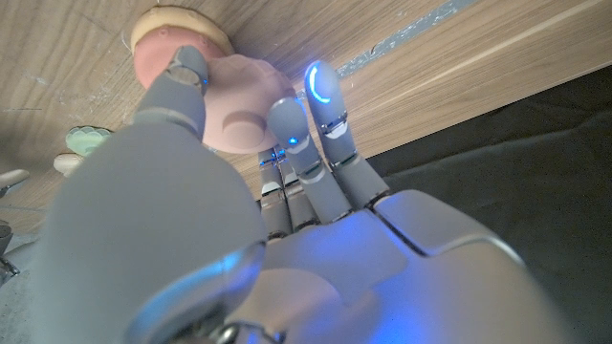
The depth at point (482,183) is 36.7 cm.
A straight line from point (378,88) to point (437,77) would be 8.3 cm long.
Judging by eye, point (541,184) is 33.0 cm from the camera.
From where the picture was taken, point (378,88) is about 29.8 cm away.
The vector from point (541,184) to point (482,183) has a length of 7.1 cm.
When point (437,77) and point (54,185) are compared by distance to the camera, the closer is point (437,77).
In this image, the depth of point (120,111) is roughly 26.4 cm.
